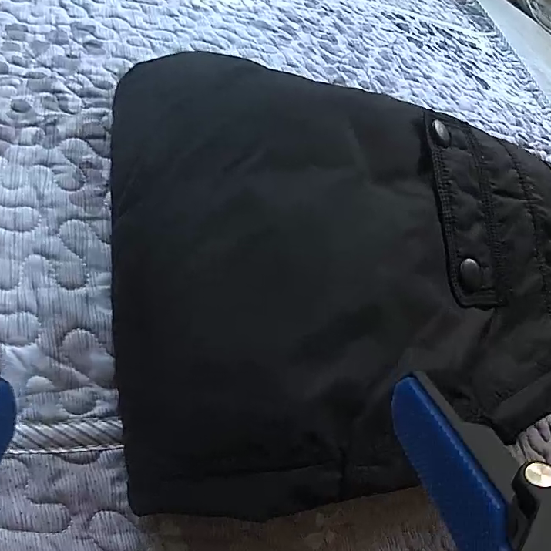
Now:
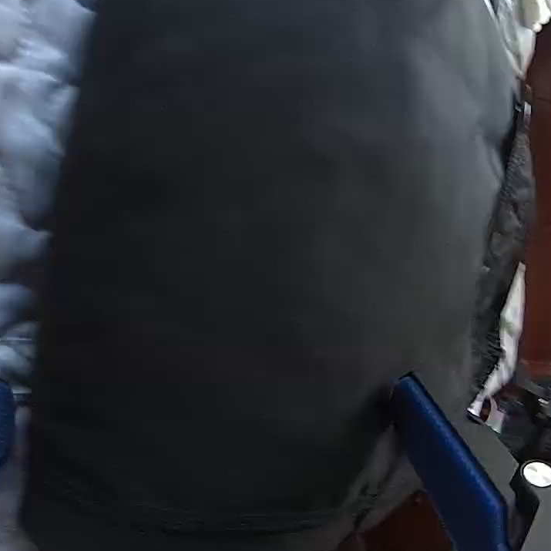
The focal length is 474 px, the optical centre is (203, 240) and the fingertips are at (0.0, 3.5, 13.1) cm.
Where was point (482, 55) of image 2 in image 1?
[342, 130]
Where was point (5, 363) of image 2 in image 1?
[119, 427]
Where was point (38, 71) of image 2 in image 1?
[98, 286]
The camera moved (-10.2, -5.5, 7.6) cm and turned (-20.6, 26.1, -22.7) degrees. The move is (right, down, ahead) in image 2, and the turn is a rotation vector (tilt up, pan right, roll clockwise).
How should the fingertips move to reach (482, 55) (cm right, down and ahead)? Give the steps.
Match in image 1: (342, 130)
Lens distortion: too large to triangulate
Depth by eye: about 14.2 cm
Right of the camera: about 10.2 cm
Down from the camera: about -6.8 cm
Offset = (right, down, depth) - fingertips = (10.2, -6.8, 14.2) - (0.0, 3.5, 13.1) = (10.2, -10.3, 1.1) cm
Between the fingers? no
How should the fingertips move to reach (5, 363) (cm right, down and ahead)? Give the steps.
Match in image 1: (119, 427)
Lens distortion: large, but it mostly cancels out here
Without the rotation = (119, 427) rotated by (20.6, -26.1, 22.7) degrees = (-172, 169)
Parallax in y = 169 - 363 = -194 px
Pixels from centre = 169 - 240 = -71 px
Depth = (focal length * move down - pixels from centre * move ahead) / parallax = (474 * (-5.5) - (-71) * 7.6) / (-194) = (-2607 - (-539.6)) / (-194) = -2067.4 / (-194) = 10.7 cm
Right of the camera: about -4.9 cm
Down from the camera: about 3.0 cm
Offset = (right, down, depth) - fingertips = (-4.9, 3.0, 10.7) - (0.0, 3.5, 13.1) = (-4.9, -0.5, -2.4) cm
Between the fingers? maybe
